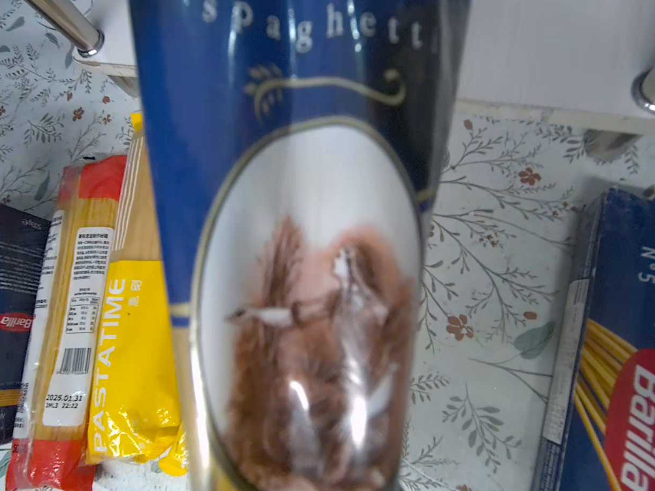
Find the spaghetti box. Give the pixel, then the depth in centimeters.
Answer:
(641,376), 21.5 centimeters

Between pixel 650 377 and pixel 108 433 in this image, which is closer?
pixel 650 377

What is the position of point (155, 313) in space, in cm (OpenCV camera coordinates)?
(-14.7, 5.4, 29.5)

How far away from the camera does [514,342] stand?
26.9 centimetres

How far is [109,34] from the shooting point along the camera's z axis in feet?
1.106

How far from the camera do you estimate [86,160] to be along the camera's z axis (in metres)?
0.386

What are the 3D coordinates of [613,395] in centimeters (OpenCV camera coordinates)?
(16.1, 8.0, 21.6)

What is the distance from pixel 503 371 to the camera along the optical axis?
26.6 centimetres

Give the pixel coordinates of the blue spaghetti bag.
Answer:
[297, 98]

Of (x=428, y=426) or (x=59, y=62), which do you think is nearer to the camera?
(x=428, y=426)

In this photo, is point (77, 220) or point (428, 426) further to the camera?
point (77, 220)

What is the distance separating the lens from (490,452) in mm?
254

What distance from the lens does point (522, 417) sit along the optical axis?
256 mm

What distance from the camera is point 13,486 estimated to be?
10.85 inches

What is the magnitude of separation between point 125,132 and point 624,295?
45.7cm

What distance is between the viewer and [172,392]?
0.285 m

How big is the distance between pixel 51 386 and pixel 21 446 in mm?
48

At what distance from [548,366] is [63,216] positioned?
0.429 metres

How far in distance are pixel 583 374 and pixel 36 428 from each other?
0.401m
